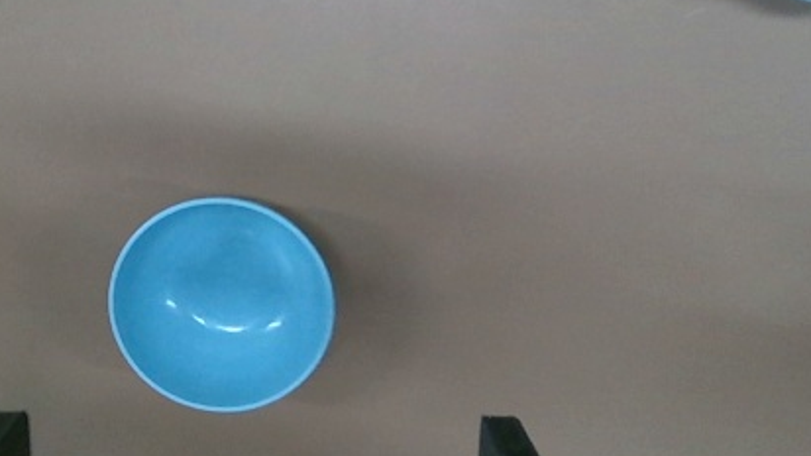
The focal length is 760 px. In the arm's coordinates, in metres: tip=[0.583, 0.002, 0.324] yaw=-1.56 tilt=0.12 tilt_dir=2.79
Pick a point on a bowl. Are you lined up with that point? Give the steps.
Bowl: pixel (218, 287)
Going straight down, the gripper lands at: (312, 140)
Gap right in the image: about -0.062 m
Gap up in the image: about -0.096 m
Image right, in the arm's axes = (cos(yaw), sin(yaw)) = (cos(-1.56), sin(-1.56)) = (0.011, -1.000)
Image up, in the arm's axes = (-sin(yaw), cos(yaw)) = (1.000, 0.011)
Move = gap right * image right + gap up * image up = -0.062 * (0.011, -1.000) + (-0.096) * (1.000, 0.011) = (-0.097, 0.061) m
Target = tip + move = (0.583, 0.002) + (-0.097, 0.061) = (0.486, 0.063) m
Distance to move = sqrt((-0.097)^2 + 0.061^2) = 0.115 m
Lined up (within 0.02 m)? 0.115 >= 0.02, so no
